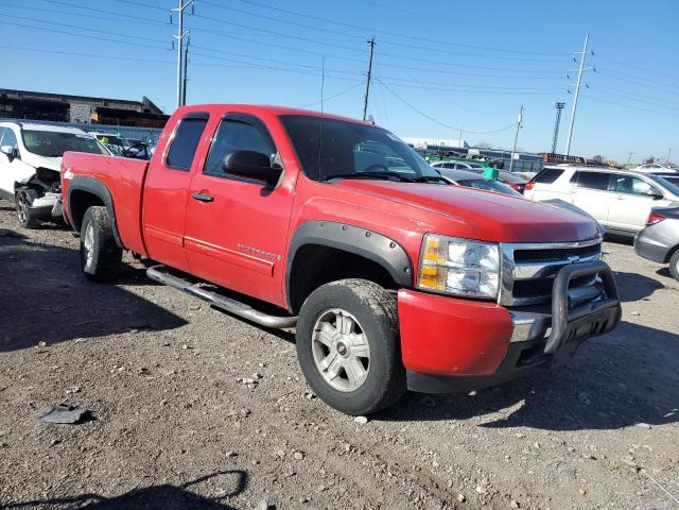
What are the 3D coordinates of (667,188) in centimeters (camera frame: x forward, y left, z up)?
(1178, -714, 144)

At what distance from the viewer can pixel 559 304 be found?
2.94 metres

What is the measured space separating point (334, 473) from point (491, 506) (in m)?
0.78

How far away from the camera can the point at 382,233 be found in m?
3.06

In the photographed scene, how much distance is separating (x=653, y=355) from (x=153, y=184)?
15.7 feet

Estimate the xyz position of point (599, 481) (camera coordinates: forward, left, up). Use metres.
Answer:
(2.89, -1.39, -1.21)

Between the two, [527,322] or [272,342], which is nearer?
[527,322]

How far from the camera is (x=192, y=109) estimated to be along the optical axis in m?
4.84

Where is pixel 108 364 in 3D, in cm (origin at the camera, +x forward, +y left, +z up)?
(387, 165, -78)

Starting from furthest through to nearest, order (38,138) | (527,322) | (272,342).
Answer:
(38,138), (272,342), (527,322)

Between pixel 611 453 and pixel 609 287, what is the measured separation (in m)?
1.03

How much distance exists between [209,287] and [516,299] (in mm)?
2871

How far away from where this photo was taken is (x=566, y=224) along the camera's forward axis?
10.9 ft

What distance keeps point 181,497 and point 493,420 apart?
1984 millimetres

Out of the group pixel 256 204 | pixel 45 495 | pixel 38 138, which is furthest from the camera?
pixel 38 138

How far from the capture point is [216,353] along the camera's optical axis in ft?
13.9

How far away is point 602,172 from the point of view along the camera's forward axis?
12633 mm

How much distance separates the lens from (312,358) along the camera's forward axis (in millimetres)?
3514

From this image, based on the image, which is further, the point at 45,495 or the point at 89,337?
the point at 89,337

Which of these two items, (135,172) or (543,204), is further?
(135,172)

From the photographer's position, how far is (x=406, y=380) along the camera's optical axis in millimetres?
3131

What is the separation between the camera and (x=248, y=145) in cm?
420

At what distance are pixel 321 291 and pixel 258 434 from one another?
921 mm
